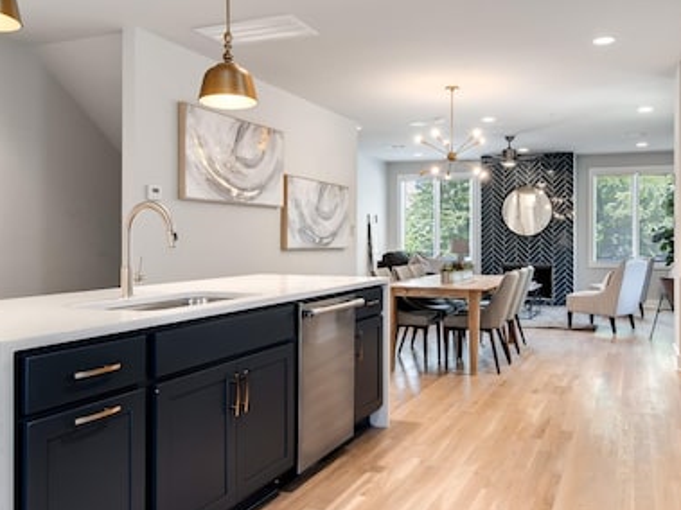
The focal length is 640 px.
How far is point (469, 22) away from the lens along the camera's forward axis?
4057 mm

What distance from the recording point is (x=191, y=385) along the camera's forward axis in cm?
222

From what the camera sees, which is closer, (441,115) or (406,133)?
(441,115)

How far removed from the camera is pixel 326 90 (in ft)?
19.9

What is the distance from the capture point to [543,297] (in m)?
10.3

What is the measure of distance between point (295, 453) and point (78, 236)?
323 centimetres

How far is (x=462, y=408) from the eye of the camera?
416 cm

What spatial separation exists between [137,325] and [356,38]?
3.10 meters

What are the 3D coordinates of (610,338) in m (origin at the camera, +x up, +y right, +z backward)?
(-0.93, 3.02, -6.93)

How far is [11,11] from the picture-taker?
6.02ft

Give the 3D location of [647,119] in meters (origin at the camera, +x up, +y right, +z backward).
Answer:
(1.61, 3.64, -7.23)

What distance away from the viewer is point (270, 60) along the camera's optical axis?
5.04 metres

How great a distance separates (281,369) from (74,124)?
3399mm

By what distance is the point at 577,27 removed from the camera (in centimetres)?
410

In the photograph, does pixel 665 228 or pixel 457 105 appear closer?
pixel 457 105

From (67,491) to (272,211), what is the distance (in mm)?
4335

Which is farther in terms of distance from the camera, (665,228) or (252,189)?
(665,228)

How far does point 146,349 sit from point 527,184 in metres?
9.32

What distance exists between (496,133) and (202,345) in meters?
7.07

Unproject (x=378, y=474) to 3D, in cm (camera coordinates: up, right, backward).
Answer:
(-103, 18, -302)

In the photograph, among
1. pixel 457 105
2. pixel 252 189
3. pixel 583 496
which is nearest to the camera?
pixel 583 496

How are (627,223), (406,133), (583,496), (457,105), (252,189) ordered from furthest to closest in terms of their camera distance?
(627,223) → (406,133) → (457,105) → (252,189) → (583,496)

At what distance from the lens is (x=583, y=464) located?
3.11m
